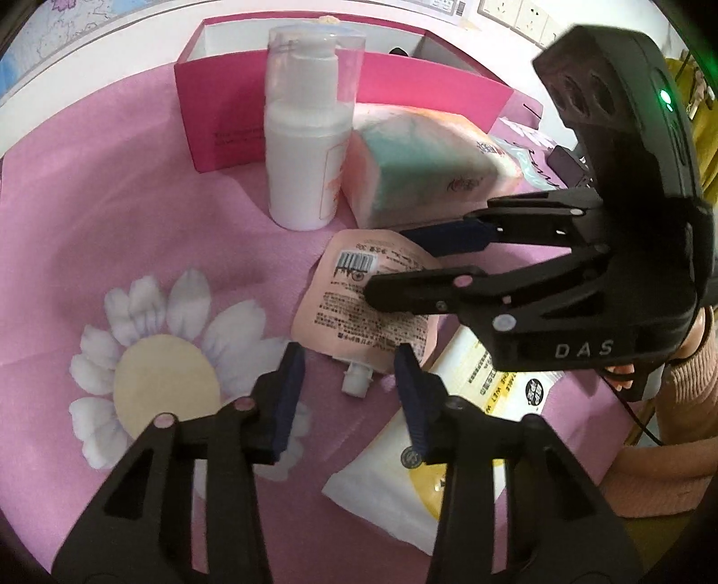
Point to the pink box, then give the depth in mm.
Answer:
[216, 103], 135 mm

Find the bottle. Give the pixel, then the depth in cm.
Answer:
(310,135), 11.0 cm

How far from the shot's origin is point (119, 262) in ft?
0.423

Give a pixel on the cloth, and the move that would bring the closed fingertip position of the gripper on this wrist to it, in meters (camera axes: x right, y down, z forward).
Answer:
(135, 189), offset (-0.169, -0.108, 0.031)

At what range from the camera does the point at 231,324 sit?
127mm

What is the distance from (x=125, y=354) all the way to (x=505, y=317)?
167mm

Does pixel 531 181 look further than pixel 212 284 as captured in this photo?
Yes

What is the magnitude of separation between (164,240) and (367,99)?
0.168m

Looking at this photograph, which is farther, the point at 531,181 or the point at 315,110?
the point at 531,181

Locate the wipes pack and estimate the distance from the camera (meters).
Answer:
(404, 485), 0.091 meters

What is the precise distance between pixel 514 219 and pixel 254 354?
149mm

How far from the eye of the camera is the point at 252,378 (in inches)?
4.55

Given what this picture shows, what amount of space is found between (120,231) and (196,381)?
0.403 ft

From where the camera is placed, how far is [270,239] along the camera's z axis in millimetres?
156

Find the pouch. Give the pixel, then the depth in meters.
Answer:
(360, 303), 0.131 meters

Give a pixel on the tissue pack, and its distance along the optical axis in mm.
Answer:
(426, 162), 135 mm

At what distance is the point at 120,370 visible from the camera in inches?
3.95

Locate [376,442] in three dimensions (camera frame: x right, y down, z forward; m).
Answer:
(0.012, 0.067, 0.102)

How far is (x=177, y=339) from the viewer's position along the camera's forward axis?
4.59 inches

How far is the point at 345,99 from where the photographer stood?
0.357 feet

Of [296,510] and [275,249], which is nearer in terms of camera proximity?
[296,510]

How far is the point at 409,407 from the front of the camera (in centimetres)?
8.6

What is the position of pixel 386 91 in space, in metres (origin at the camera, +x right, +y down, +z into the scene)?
(0.028, -0.138, 0.165)
